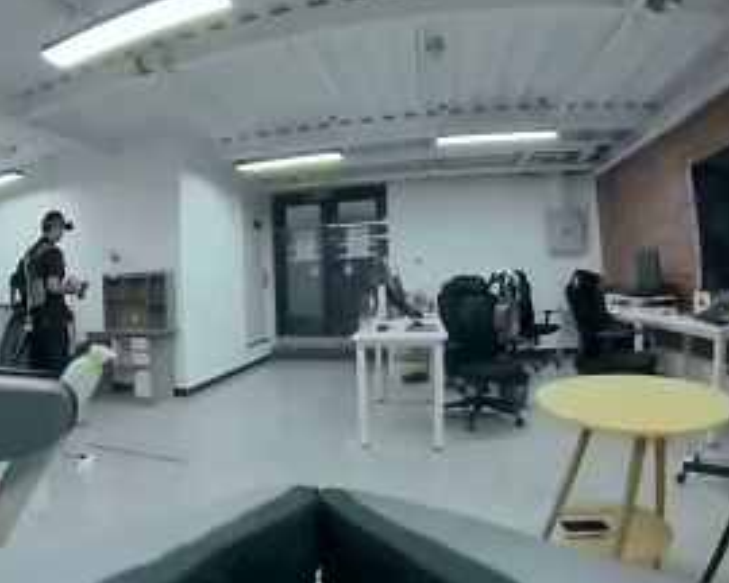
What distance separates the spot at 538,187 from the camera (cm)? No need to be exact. Around 509 centimeters
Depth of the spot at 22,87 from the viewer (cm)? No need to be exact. Around 253 centimeters
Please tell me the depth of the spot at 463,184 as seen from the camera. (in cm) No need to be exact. Around 521 centimeters
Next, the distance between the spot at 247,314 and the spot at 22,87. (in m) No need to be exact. Around 3.61 meters
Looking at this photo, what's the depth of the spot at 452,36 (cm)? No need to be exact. Around 278 centimeters
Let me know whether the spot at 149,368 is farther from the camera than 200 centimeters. Yes
